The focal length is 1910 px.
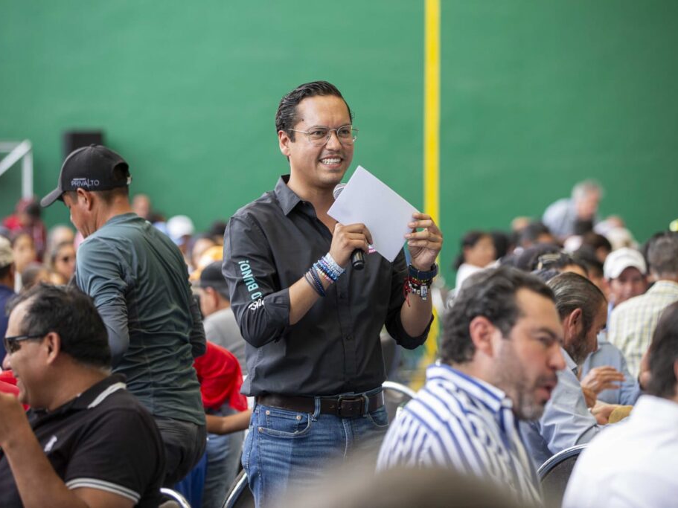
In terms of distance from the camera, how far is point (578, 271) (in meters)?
8.76

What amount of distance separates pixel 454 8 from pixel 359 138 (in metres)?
2.38

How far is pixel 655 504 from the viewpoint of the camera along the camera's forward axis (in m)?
3.34

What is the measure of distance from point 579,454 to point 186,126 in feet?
65.4

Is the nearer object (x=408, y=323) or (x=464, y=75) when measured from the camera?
(x=408, y=323)

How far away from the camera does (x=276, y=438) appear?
523cm

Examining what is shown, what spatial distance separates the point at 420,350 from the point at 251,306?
53.9 ft

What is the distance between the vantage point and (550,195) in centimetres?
2536

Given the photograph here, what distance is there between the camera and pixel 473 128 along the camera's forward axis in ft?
82.6

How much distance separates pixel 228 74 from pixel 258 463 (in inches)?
789

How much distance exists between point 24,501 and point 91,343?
57cm

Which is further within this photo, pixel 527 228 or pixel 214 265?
pixel 527 228

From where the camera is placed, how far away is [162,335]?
628cm

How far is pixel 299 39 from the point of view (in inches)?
988

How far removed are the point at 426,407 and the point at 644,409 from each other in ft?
1.83

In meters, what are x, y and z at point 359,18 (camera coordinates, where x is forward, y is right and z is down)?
(25.02, 0.27, -3.08)

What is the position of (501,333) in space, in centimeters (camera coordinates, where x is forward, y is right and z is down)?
(410, 35, 17)

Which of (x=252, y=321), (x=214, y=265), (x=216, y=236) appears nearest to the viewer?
(x=252, y=321)

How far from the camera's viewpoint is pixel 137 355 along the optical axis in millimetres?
6165

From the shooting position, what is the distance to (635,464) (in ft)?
11.2

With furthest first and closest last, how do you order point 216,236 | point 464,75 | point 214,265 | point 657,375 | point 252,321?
1. point 464,75
2. point 216,236
3. point 214,265
4. point 252,321
5. point 657,375

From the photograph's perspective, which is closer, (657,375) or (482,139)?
(657,375)

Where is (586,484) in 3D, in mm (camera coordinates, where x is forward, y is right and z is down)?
(3500, 454, 422)
